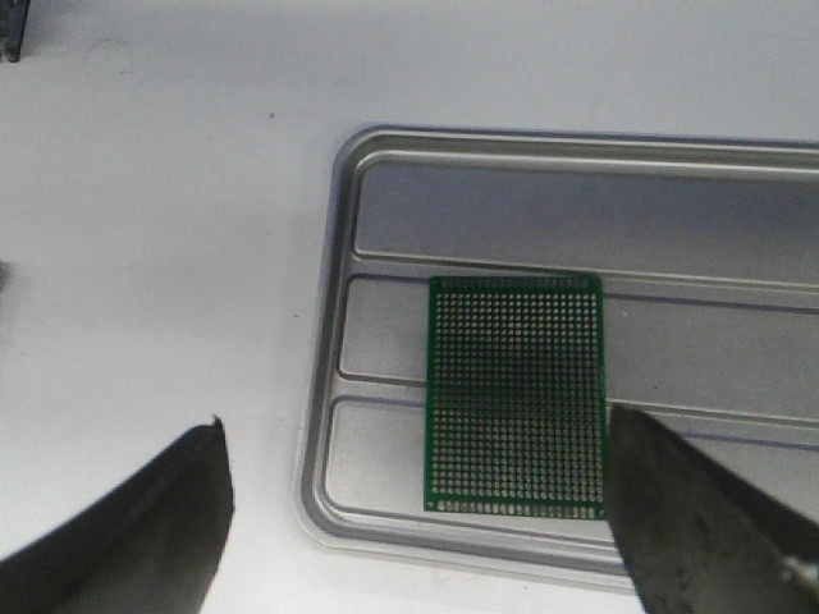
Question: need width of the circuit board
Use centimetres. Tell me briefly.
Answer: About 6.1 cm.

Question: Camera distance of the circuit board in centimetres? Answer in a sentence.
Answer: It's roughly 21.7 cm from the lens.

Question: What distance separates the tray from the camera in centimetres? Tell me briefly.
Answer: About 22.0 cm from the camera.

